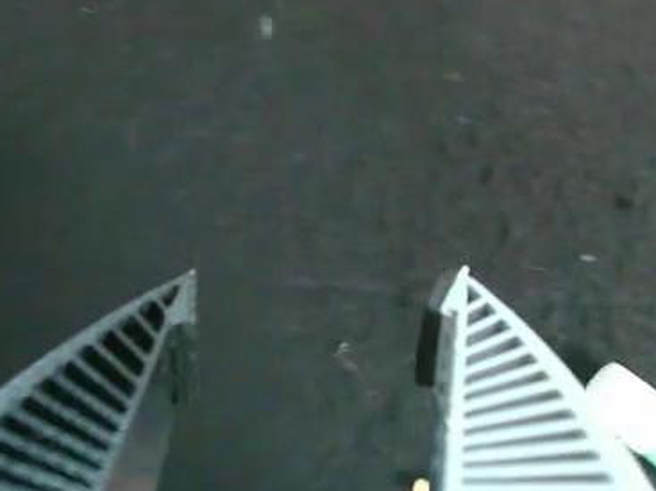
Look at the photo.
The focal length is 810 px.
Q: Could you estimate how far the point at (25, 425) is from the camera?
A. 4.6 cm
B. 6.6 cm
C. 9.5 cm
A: C
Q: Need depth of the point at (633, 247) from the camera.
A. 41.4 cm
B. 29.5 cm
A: B
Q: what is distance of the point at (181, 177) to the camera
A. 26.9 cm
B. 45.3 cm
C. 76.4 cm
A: A
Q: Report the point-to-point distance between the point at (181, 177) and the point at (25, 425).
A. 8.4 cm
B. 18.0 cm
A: B
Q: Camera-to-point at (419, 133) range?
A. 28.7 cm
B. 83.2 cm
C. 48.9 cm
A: A
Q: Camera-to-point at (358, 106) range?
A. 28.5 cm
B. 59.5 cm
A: A
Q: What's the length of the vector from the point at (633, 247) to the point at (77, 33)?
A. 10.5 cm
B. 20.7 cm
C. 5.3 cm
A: B
